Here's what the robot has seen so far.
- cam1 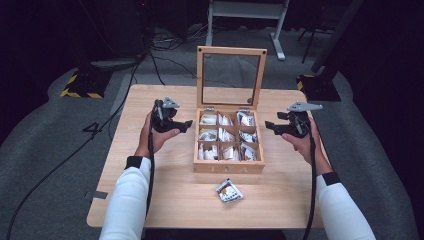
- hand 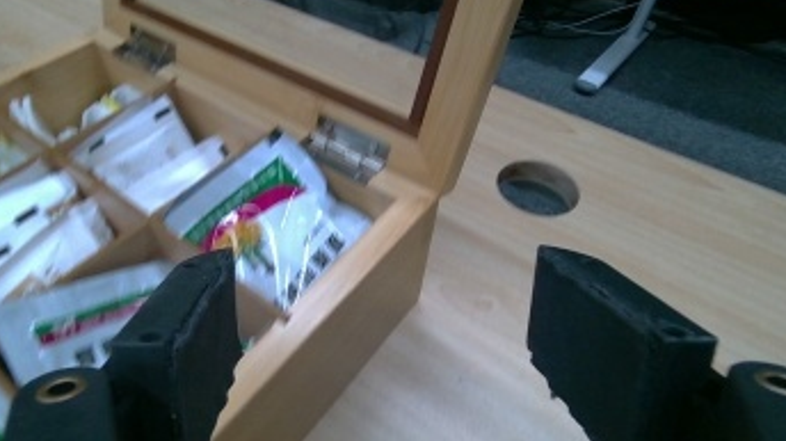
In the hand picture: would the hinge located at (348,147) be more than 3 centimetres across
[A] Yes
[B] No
B
